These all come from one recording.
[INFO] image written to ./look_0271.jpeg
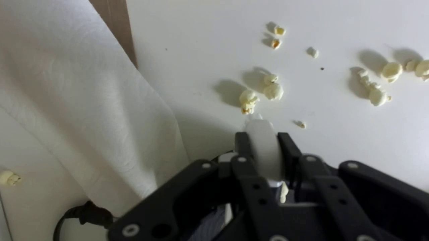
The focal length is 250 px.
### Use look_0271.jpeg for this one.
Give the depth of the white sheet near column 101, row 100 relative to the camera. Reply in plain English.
It's roughly 8.3 inches from the lens.

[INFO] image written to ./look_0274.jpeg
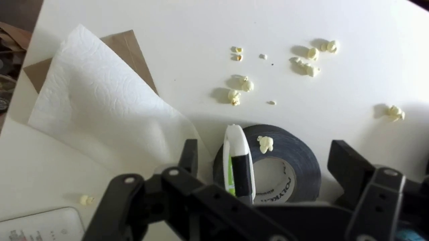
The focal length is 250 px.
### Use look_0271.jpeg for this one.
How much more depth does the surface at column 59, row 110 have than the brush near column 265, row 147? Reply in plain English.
Around 2.5 inches, I think.

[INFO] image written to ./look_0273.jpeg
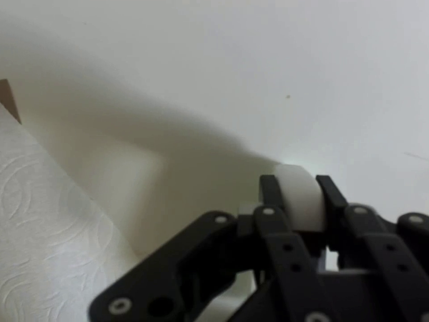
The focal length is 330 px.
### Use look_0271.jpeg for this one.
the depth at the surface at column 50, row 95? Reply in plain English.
8.1 inches or so.

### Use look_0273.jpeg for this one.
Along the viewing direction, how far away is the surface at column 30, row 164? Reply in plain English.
Roughly 8.6 inches.

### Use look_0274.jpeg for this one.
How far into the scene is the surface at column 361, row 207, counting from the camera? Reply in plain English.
Somewhere near 3.4 inches.

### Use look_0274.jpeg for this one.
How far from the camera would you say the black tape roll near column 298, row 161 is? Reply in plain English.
13.6 inches or so.

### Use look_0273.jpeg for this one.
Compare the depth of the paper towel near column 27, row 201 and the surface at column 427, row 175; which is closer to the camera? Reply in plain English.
The surface at column 427, row 175 sits closer.

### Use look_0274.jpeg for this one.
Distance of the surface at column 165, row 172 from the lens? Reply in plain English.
I'd say 4.5 inches.

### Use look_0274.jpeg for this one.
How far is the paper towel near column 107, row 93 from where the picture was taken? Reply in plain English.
Estimated at 12.4 inches.

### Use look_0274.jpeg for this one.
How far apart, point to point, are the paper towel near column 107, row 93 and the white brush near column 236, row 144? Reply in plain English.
Somewhere around 7.0 inches.

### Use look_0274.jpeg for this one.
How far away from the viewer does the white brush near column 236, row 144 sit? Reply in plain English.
About 10.8 inches.

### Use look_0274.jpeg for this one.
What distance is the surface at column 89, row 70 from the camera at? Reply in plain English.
The surface at column 89, row 70 sits about 12.1 inches away.

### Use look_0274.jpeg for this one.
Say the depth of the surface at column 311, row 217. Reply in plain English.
The camera is 3.5 inches from the surface at column 311, row 217.

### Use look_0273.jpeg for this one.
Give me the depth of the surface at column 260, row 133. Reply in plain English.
It's roughly 7.7 inches from the lens.

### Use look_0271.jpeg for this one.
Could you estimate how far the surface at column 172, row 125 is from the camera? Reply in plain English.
Its depth is about 9.8 inches.

